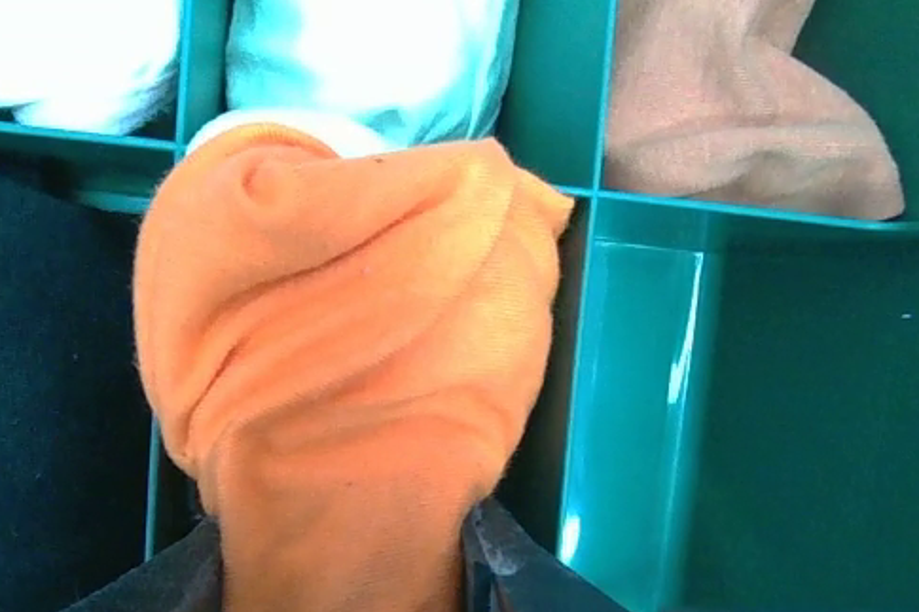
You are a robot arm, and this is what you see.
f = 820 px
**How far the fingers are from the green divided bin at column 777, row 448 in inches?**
3.3 inches

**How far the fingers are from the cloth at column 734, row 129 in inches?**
3.4 inches

